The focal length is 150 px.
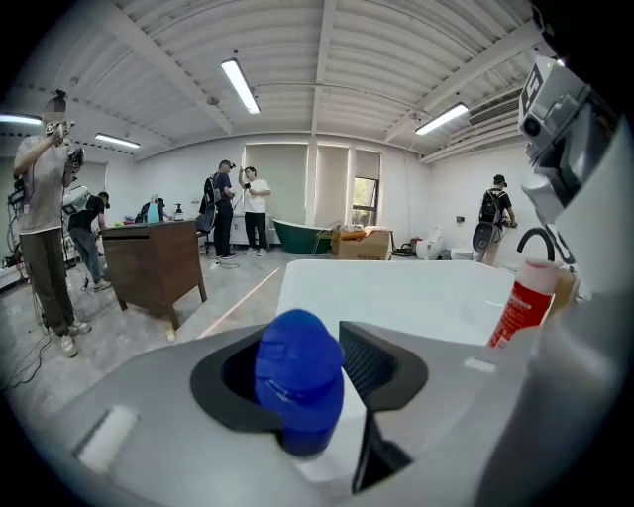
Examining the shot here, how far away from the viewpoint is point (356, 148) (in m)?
3.304

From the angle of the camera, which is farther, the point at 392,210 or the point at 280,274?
the point at 392,210

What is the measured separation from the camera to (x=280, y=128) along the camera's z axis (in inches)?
109.05

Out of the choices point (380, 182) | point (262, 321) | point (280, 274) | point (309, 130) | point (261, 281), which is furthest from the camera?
point (380, 182)

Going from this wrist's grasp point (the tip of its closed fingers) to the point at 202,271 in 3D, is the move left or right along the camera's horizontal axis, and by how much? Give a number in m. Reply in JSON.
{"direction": "left", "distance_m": 1.588}

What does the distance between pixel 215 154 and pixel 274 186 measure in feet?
5.831

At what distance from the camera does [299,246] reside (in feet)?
9.748

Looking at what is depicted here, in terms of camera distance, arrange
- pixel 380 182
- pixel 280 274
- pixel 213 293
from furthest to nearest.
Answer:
pixel 380 182
pixel 280 274
pixel 213 293

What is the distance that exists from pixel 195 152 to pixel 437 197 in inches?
259.72

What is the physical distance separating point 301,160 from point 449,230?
4095 mm

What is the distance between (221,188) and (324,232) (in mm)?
2030

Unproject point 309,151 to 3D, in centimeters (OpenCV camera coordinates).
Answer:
(-12.8, -243.2, 322.3)

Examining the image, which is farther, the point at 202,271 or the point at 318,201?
the point at 318,201

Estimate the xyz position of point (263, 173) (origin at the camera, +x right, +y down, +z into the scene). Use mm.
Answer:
(-1256, -1881, 3281)

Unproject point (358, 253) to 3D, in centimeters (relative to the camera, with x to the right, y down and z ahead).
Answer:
(68.1, 4.5, 229.8)

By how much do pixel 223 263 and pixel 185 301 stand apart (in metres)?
1.084

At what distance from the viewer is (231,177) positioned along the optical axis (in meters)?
3.105

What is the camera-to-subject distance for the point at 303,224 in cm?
367.5

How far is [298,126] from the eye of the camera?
2.799m

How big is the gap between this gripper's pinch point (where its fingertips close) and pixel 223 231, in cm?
280.3

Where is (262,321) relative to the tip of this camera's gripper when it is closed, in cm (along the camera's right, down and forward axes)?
(-42.9, 50.7, 98.0)

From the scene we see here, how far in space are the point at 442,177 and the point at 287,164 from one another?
4056mm

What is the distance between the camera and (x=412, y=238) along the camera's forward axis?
3.803 metres

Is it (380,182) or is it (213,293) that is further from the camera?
(380,182)

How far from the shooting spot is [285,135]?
10.107 feet

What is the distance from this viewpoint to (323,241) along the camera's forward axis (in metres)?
3.049

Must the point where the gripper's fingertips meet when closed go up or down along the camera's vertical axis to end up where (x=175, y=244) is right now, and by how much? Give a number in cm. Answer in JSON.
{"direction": "up", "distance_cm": 10.3}
